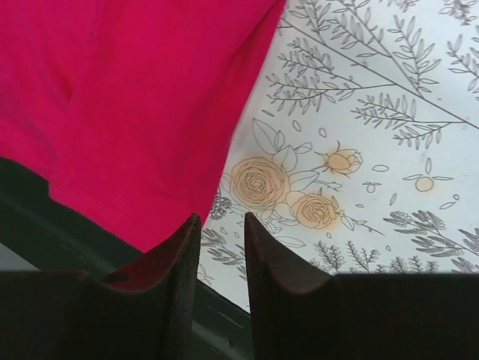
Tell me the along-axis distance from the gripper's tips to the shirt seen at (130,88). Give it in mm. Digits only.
91
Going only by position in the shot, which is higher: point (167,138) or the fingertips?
point (167,138)
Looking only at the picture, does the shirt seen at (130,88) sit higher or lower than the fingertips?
higher
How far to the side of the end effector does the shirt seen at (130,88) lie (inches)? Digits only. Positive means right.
-2.4
